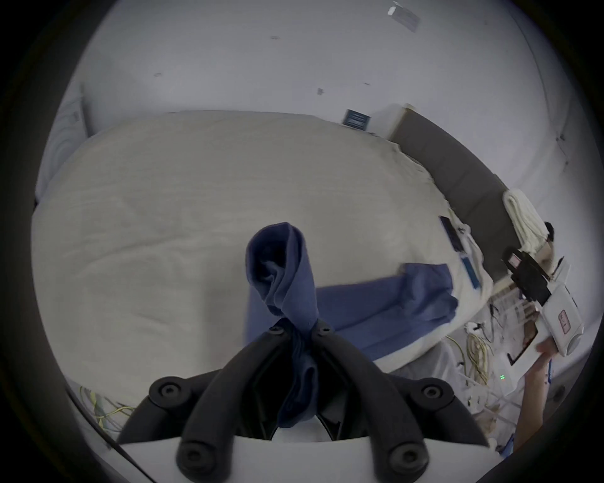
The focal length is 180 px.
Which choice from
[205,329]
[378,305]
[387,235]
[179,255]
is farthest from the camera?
[387,235]

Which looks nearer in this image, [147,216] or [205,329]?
[205,329]

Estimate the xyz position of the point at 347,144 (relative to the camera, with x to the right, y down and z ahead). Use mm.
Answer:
(205, -445, 721)

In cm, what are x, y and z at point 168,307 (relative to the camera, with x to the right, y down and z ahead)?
(-20.5, 9.9, 20.9)

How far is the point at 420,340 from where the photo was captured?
304mm

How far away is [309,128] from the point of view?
74.4 centimetres

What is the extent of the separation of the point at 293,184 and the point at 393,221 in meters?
0.302

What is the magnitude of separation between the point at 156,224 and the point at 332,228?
14.75 inches

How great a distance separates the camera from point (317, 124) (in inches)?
32.31

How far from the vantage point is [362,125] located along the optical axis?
3.359 feet

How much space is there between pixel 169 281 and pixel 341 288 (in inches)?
11.57

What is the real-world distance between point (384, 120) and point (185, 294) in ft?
4.726

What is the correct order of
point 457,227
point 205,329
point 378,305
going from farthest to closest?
point 457,227 > point 378,305 > point 205,329

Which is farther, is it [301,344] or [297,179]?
[297,179]

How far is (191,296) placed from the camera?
0.762ft

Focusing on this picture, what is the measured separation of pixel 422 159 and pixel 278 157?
827 mm

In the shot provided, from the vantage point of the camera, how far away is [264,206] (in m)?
0.373

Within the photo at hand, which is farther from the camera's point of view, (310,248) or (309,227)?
(309,227)

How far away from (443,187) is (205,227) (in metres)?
0.990

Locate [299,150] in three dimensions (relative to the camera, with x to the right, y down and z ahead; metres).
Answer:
(-0.012, -0.314, 0.562)

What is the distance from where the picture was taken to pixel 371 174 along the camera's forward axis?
59.7 centimetres

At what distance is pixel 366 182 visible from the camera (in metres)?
0.554

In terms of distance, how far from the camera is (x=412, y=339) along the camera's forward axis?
282 mm
